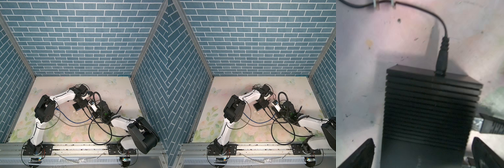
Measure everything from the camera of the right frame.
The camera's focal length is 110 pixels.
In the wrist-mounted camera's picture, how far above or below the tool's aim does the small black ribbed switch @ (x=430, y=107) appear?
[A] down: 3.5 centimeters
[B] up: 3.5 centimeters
B
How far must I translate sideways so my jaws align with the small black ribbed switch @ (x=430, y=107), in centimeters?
Right: 0.7 centimeters
